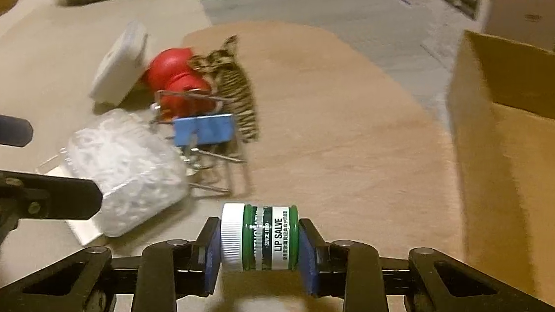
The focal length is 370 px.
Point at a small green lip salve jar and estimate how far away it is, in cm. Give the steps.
Location: (258, 237)
Opposite edges: (259, 206), (259, 269)
Size in the image = 269 − 206 = 63 px
Actual size ≈ 2.3 cm
Distance = focal length × actual size / size in the image = 370 × 2.3 / 63 = 13.5 cm
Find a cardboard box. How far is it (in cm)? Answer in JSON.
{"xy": [553, 141], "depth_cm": 24.5}
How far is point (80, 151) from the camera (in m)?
0.205
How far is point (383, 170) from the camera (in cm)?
23.2
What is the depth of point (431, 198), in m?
0.211
